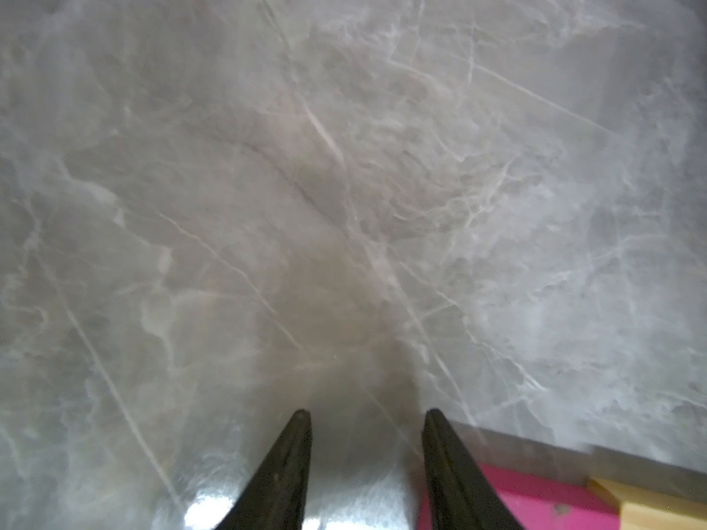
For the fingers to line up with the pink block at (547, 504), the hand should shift 57mm to the right.
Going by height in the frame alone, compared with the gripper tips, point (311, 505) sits lower.
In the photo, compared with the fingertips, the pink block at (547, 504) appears lower.
